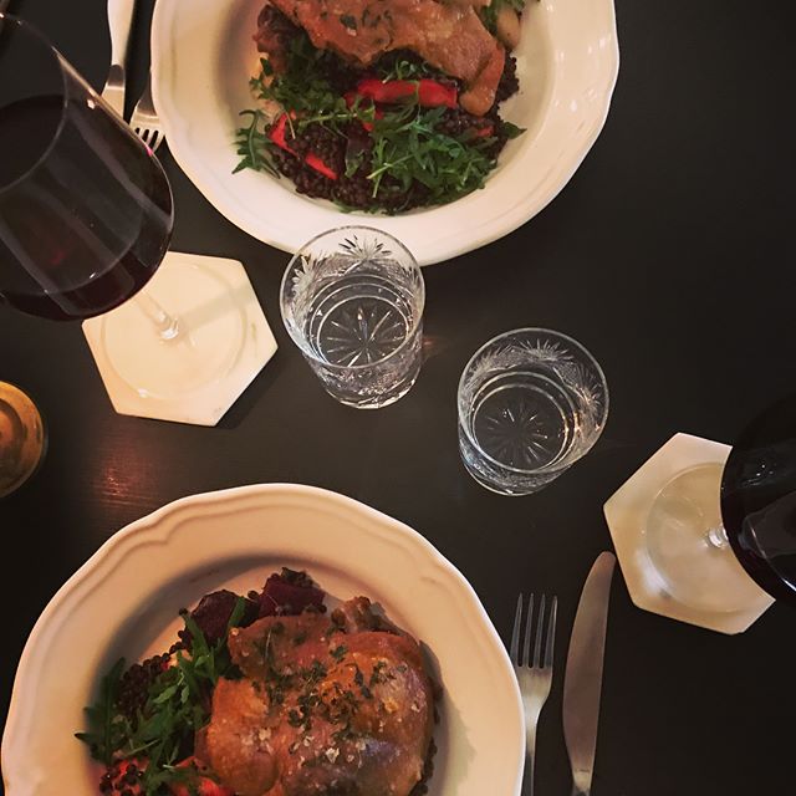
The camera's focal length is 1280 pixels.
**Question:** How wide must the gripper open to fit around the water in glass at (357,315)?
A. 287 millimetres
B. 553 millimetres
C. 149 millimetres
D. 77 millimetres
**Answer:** D

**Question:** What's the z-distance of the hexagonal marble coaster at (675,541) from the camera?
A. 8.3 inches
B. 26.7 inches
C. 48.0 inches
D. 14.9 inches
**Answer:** B

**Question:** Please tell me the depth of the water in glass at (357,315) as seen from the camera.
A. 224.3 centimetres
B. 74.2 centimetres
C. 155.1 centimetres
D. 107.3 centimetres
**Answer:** B

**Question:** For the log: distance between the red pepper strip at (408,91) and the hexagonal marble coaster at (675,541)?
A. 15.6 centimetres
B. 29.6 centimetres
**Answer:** B

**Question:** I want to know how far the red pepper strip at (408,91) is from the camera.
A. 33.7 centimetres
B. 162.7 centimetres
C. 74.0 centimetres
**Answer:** C

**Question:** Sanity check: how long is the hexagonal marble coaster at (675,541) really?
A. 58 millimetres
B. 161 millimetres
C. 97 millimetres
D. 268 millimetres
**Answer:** C

